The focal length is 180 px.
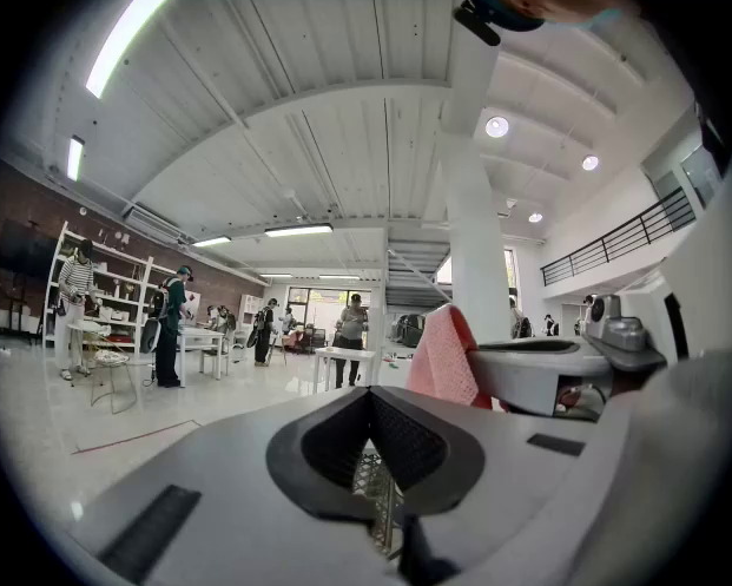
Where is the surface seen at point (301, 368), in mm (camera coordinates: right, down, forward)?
(-1527, 1774, 3844)

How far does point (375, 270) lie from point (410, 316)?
11.610 feet

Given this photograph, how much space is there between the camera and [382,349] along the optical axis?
3.512 feet

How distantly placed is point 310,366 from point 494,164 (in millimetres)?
5443

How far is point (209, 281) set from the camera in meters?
4.025

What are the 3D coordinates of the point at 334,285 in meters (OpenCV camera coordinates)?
(-0.911, -0.204, 5.023)

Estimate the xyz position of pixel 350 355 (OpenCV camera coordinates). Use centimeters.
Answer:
(-21.0, 85.7, 234.1)

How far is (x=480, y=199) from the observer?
0.917 metres

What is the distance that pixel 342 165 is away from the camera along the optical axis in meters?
1.848

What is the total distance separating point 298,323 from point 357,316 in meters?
2.704

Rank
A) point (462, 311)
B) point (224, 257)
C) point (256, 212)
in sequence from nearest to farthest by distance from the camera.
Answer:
point (462, 311) < point (256, 212) < point (224, 257)

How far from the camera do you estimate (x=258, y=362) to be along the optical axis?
3.668 m

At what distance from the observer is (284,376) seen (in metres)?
3.140

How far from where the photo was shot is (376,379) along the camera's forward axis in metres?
1.029

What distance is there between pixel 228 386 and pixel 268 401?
809 millimetres

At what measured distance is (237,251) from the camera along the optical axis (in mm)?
4201

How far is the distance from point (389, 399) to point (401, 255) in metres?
1.730

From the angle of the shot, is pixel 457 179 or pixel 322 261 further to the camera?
pixel 322 261

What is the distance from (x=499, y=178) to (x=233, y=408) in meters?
4.965

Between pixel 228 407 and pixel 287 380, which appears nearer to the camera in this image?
pixel 228 407

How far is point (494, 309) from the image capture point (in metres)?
0.784

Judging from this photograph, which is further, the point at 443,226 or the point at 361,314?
the point at 361,314

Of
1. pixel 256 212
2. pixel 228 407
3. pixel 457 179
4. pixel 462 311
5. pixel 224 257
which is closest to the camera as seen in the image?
pixel 462 311
